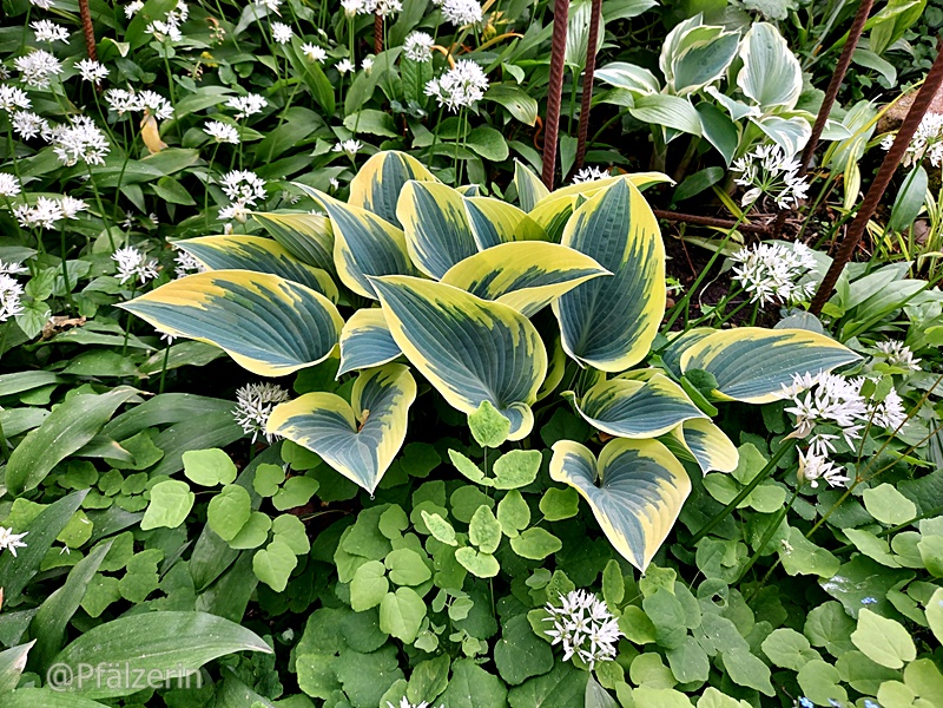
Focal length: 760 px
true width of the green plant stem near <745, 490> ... 0.005 meters
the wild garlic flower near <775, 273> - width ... 0.051 meters
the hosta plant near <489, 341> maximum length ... 0.426 meters
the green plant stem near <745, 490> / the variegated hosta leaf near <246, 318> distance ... 0.293 meters
